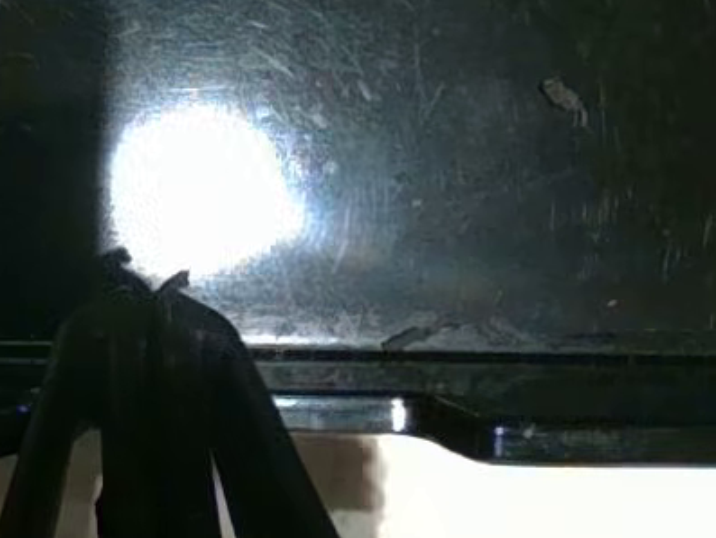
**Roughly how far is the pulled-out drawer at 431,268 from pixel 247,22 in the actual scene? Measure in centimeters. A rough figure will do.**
4 cm.

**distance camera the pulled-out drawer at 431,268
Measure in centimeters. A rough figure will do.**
17 cm.

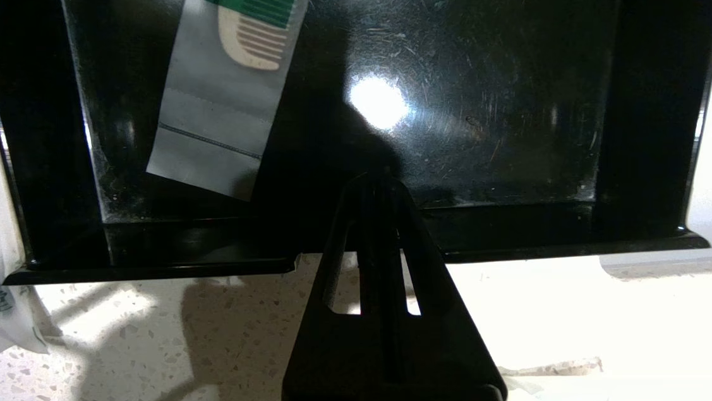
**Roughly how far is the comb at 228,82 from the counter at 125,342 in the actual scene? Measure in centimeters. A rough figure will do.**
13 cm.

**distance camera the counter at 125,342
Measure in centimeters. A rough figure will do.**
18 cm.

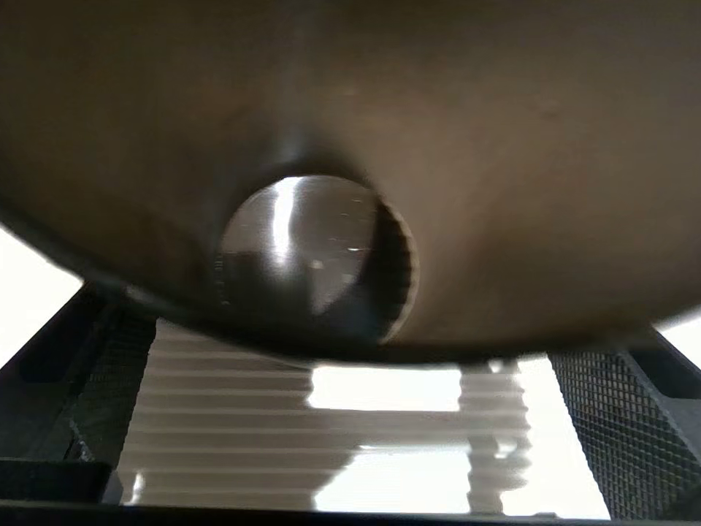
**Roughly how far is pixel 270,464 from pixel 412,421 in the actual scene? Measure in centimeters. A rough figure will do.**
4 cm.

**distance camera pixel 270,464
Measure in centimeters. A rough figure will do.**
12 cm.

